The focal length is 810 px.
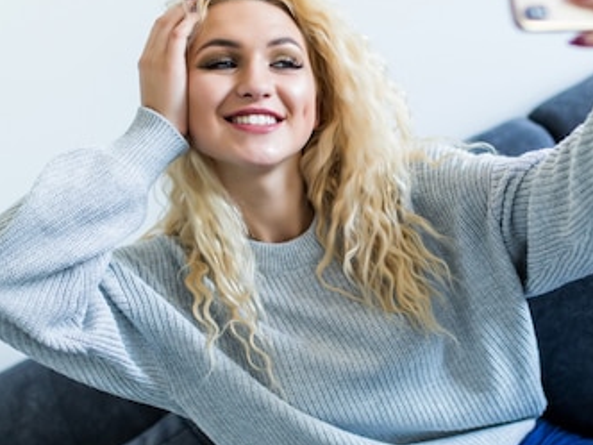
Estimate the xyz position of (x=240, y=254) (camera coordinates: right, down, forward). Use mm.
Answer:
(-78, 46, 1157)

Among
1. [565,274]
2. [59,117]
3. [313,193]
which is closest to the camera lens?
[565,274]

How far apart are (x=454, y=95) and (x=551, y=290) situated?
554 mm

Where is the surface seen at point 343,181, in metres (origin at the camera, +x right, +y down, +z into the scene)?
(0.07, -0.06, 1.17)

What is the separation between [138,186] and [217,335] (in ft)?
0.73

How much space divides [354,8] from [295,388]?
2.35ft

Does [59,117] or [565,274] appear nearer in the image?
[565,274]

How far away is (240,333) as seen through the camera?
45.1 inches

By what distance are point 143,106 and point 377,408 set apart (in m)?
0.51

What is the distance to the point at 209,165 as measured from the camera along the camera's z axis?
1.18 m

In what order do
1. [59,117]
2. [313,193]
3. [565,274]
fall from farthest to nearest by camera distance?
[59,117]
[313,193]
[565,274]

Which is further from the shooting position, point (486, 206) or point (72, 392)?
point (72, 392)

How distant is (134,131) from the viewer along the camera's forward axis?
1.07 m

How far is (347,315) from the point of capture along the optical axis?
114 cm

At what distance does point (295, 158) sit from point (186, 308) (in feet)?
0.88

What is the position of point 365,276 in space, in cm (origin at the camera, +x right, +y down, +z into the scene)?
(10, 8, 113)

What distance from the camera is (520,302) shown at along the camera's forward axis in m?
1.08

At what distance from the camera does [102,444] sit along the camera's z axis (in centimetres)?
137

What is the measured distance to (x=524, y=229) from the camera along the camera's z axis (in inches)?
40.2

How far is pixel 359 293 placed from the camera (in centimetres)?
115

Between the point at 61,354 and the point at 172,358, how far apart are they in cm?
15

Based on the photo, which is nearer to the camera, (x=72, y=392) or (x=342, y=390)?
(x=342, y=390)

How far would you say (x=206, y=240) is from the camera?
3.76 feet
